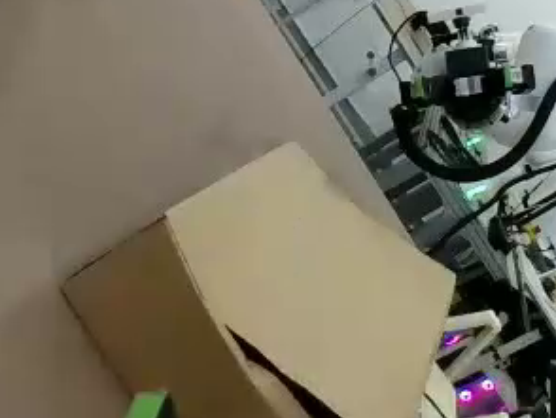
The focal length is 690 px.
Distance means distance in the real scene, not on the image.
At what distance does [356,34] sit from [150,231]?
363.6cm

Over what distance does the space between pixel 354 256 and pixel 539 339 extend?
2.267 meters

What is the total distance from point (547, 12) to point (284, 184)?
3.676 metres

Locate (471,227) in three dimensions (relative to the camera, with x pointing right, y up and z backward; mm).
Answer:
(700, -70, -2422)

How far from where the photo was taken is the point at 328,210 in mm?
541

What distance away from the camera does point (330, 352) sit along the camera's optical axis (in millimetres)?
415

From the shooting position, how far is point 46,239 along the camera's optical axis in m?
0.386

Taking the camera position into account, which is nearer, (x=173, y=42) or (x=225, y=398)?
(x=225, y=398)

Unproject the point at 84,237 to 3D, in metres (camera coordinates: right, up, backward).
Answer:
(-0.120, -0.018, -0.415)

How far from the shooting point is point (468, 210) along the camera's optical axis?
2.397 m

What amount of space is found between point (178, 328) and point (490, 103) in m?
0.535

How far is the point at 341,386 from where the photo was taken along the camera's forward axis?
399mm

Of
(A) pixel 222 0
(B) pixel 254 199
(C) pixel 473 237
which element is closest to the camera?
(B) pixel 254 199

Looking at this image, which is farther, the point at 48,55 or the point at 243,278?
the point at 48,55

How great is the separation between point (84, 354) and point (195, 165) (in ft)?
0.833

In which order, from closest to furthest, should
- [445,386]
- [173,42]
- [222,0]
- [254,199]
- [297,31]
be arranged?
[254,199] < [173,42] < [222,0] < [445,386] < [297,31]

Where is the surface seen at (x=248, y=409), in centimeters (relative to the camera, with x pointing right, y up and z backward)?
(-1.7, -10.8, -36.0)

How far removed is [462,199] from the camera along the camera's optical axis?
239.6 centimetres

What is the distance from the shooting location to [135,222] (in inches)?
18.51

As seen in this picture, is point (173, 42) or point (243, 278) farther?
point (173, 42)

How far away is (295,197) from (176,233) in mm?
174

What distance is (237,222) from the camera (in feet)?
1.351

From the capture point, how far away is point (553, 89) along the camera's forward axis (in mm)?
755
